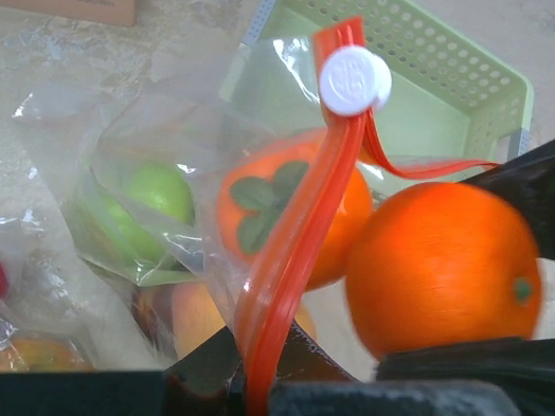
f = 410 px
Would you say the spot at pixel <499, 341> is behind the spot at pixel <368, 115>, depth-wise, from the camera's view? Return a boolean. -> True
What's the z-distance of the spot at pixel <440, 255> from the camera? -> 12.5 centimeters, roughly.
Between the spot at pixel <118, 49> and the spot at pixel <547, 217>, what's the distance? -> I'd say 37.4 centimeters.
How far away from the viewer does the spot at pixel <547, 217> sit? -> About 16.2 centimeters.
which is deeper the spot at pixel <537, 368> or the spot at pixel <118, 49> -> The spot at pixel <118, 49>, by depth.
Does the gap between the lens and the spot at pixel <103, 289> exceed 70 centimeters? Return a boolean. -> False
